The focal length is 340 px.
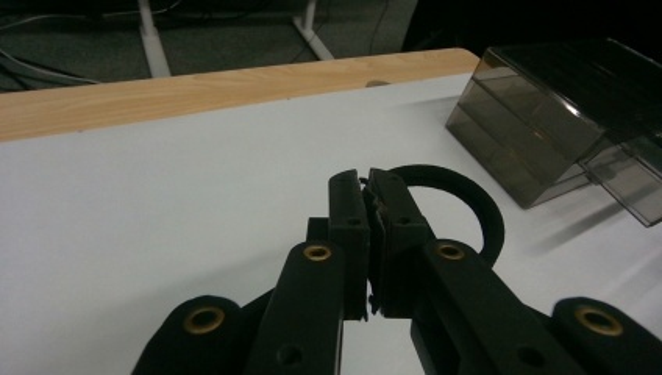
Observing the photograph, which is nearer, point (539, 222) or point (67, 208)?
point (67, 208)

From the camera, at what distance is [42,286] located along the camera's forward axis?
21.2 cm

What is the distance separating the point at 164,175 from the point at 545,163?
338 millimetres

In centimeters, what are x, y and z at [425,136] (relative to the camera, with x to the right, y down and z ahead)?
(10.8, -5.9, 38.8)

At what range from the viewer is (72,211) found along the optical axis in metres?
0.25

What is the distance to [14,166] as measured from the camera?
0.26 metres

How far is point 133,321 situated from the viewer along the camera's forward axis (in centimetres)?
20.9

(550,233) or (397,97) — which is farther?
(397,97)

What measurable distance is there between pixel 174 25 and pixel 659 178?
188.2cm

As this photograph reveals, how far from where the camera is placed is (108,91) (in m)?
0.36

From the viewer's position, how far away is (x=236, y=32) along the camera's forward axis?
170.4cm

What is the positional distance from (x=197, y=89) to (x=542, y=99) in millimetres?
357

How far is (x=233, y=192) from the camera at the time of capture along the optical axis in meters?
0.29

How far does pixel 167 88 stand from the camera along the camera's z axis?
15.16 inches

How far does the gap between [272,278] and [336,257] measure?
0.19 m

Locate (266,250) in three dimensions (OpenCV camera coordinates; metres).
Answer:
(-0.049, 0.048, 0.258)

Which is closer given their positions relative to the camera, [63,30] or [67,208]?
[67,208]
